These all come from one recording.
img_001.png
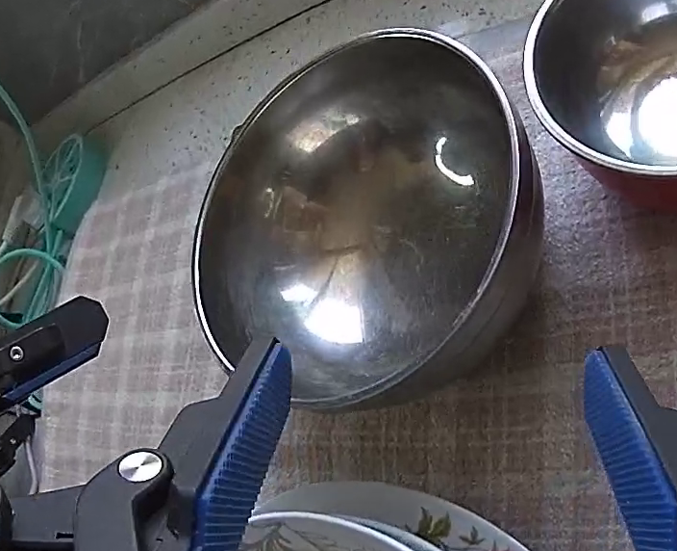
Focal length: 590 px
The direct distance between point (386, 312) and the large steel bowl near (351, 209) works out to 48 mm.
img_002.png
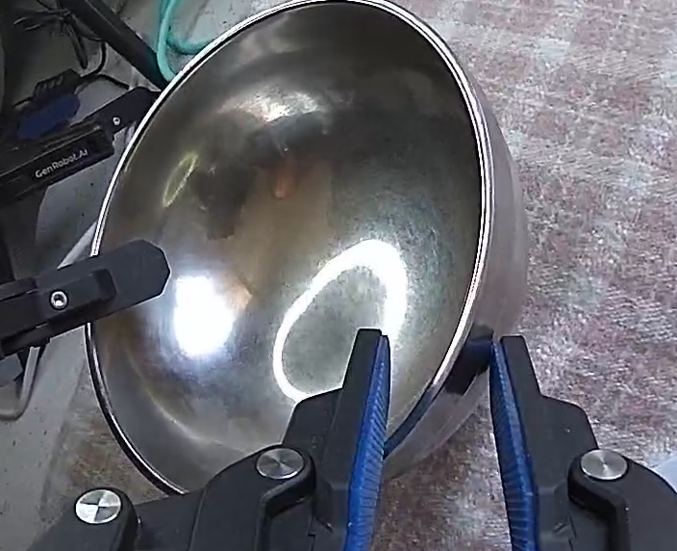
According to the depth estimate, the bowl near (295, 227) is 193 mm from the camera.
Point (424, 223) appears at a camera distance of 160 mm.
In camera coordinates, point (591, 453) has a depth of 81 mm.
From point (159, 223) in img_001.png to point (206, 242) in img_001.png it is 178 mm.
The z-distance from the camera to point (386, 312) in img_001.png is 225 mm.
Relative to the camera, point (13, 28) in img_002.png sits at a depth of 485 mm.
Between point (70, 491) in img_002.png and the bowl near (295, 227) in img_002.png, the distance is 207 mm.
